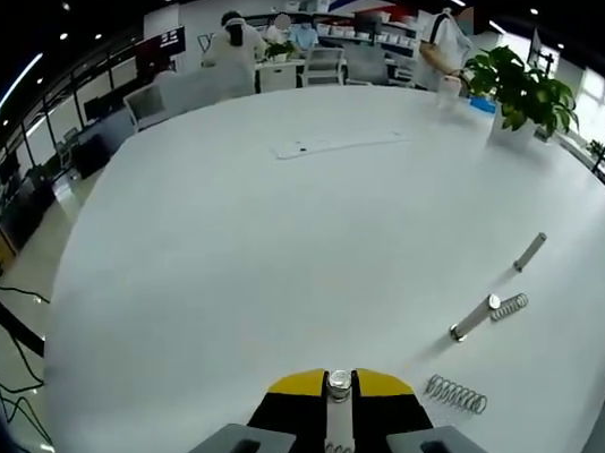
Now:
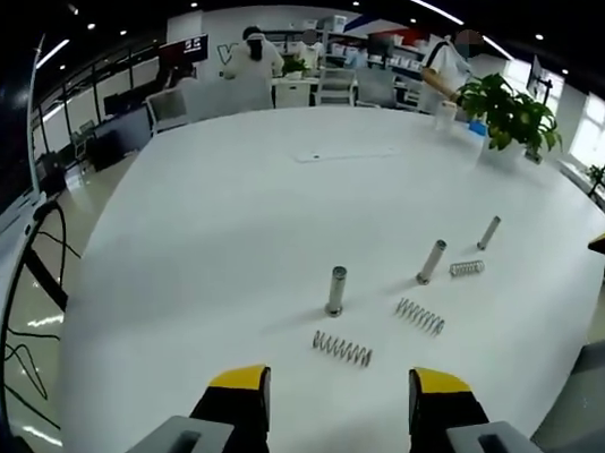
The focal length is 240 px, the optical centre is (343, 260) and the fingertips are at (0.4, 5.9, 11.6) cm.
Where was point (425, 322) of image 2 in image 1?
[463, 401]
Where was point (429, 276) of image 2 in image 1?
[467, 332]
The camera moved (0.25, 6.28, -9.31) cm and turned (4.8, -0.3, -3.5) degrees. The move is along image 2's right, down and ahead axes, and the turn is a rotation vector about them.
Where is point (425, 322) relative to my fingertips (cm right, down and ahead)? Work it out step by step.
Same point in image 1: (463, 401)
Lens distortion: too large to triangulate
Depth by eye ~ 23.1 cm
Right of the camera ~ 8.4 cm
Down from the camera ~ 6.3 cm
From the fingertips = (right, down, depth) - fingertips = (8.4, 6.3, 23.1) - (0.4, 5.9, 11.6) = (8.0, 0.4, 11.5) cm
If I closed now, would that point be between the fingertips? no
